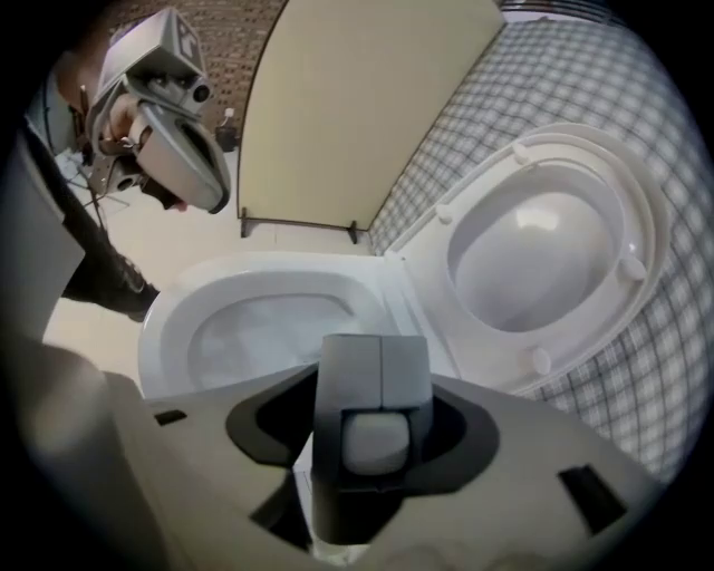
Question: Camera-wise, the spot at (465, 276) or the point near (224, 284), which is closer?
Answer: That's the point near (224, 284).

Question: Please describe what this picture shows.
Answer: A fisheye view from a gripper looks down on a white toilet with its seat and lid raised, beside a cream partition and a checked wall, with a person holding another grey device at the upper left.

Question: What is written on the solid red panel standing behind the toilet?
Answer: The panel is cream, not red, and no writing can be seen on it.

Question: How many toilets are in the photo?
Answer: Just one.

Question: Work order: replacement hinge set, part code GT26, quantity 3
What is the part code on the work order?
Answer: GT26

